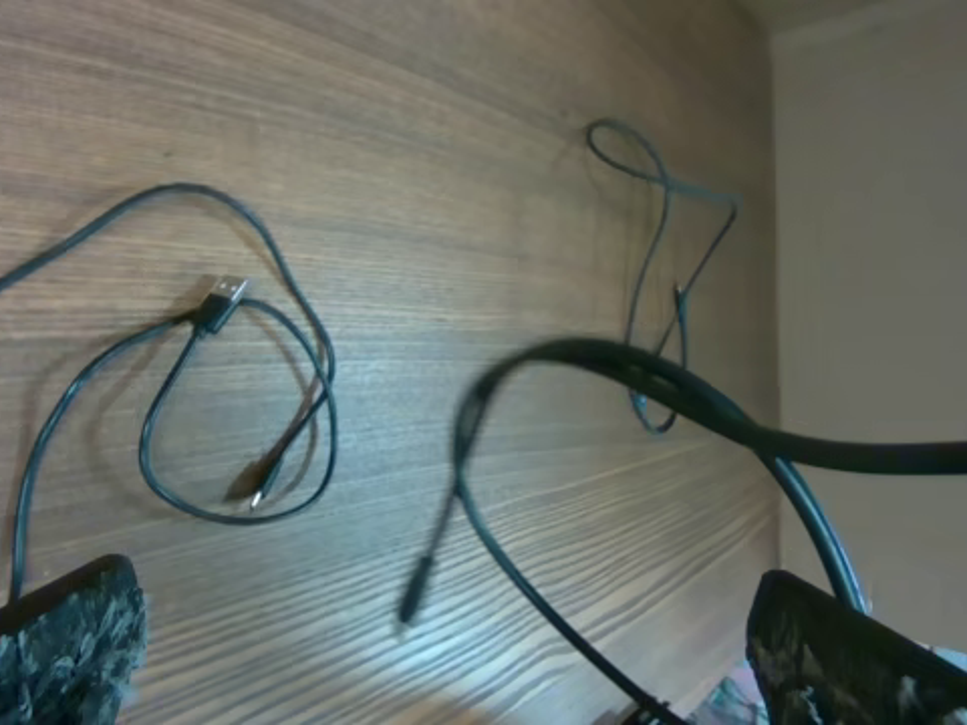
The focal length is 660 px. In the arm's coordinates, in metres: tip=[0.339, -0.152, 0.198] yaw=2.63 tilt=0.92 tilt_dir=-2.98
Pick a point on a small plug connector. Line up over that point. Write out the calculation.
Small plug connector: at (222, 301)
Spot straight below the gripper: (42, 472)
Error right in the picture ≈ 0.068 m
Error up in the picture ≈ 0.074 m
Picture right, in the arm's axes = (cos(yaw), sin(yaw)) = (cos(2.63), sin(2.63)) = (-0.872, 0.490)
Picture up, in the arm's axes = (-sin(yaw), cos(yaw)) = (-0.490, -0.872)
Move = error right · picture right + error up · picture up = 0.068 · (-0.872, 0.490) + 0.074 · (-0.490, -0.872) = (-0.096, -0.031) m
New position = tip + move = (0.339, -0.152) + (-0.096, -0.031) = (0.243, -0.183) m
Length of the move = √((-0.096)² + (-0.031)²) = 0.101 m
Already lined up (within 0.02 m)? 0.101 ≥ 0.02, so no
